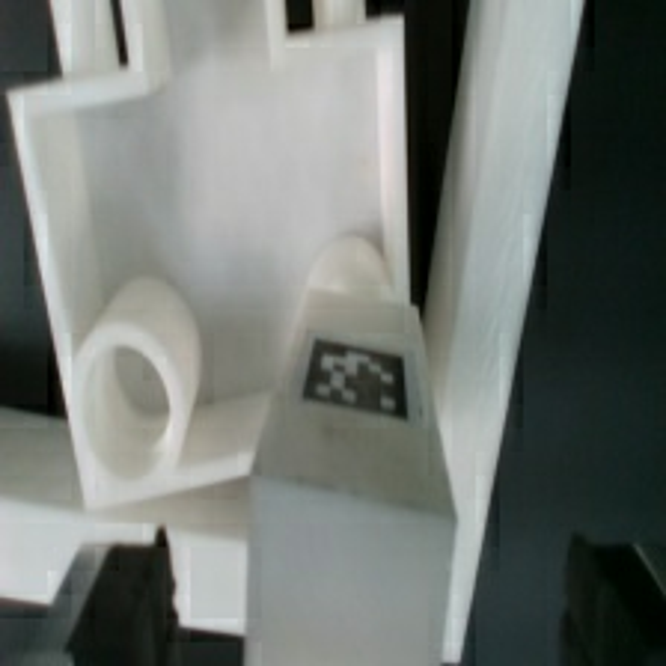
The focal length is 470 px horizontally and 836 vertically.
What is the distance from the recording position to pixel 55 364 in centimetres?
16.4

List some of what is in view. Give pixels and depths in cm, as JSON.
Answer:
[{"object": "upright block", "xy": [352, 447], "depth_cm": 7.6}]

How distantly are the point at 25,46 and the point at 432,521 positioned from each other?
0.480ft

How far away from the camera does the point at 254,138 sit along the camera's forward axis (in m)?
0.153

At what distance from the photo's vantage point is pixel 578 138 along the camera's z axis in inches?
6.39

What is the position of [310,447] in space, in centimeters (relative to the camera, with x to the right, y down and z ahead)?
(-0.4, 1.1, 7.4)

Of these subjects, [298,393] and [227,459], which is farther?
[227,459]

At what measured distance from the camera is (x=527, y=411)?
0.183 metres

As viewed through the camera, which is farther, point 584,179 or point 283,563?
point 584,179

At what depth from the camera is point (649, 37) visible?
0.515ft

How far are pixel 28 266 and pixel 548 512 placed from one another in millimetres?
200

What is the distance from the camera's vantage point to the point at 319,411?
82 mm

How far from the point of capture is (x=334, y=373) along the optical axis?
9.3 centimetres

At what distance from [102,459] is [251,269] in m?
0.057

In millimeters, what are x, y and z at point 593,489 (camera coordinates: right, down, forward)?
(104, 37, 193)

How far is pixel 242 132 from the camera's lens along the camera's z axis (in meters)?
0.153

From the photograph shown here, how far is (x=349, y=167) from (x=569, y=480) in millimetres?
116

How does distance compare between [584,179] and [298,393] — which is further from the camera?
[584,179]
